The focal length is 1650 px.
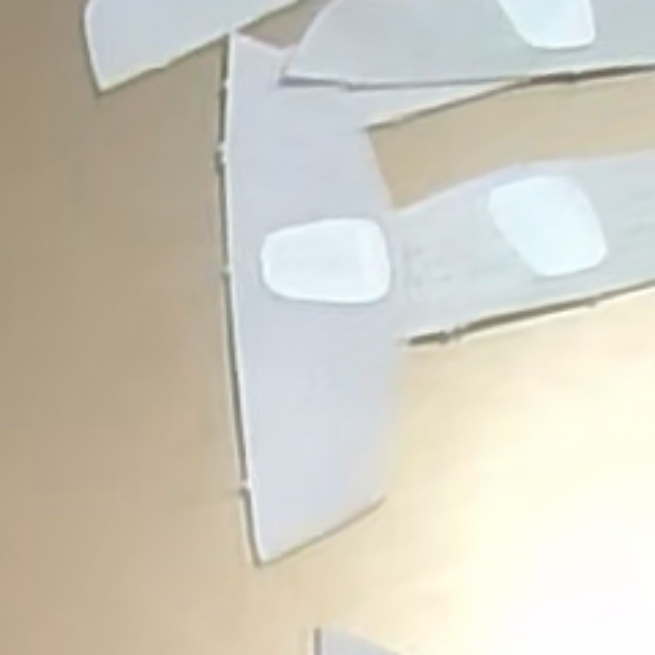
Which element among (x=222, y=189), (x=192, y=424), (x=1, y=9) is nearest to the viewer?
(x=192, y=424)

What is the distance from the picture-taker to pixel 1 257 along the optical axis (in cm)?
51.1

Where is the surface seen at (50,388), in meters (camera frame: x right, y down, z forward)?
(-0.081, 0.018, 0.479)

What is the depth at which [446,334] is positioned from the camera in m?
0.49

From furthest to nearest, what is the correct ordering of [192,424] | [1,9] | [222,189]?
[1,9] → [222,189] → [192,424]

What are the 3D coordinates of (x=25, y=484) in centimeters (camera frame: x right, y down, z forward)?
(-8.4, 4.4, 45.9)

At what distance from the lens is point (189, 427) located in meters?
0.47

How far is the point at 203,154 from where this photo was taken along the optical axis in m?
0.53

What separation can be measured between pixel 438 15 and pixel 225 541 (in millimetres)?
223

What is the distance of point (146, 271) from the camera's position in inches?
19.67

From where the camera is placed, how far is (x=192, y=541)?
0.45 metres

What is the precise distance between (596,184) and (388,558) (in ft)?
0.50

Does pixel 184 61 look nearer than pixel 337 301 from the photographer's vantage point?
No

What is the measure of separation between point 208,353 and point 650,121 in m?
0.18

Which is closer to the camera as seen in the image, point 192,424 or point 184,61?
point 192,424

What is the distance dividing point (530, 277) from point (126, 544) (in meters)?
0.15

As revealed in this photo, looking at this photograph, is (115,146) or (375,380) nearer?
(375,380)

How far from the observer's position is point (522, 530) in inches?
18.15

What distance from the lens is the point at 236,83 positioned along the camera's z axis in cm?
54.3

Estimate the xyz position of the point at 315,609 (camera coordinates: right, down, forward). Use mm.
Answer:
(-3, 75, 439)

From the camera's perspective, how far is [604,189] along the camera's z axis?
1.739ft

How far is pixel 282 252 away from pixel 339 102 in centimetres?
6.7
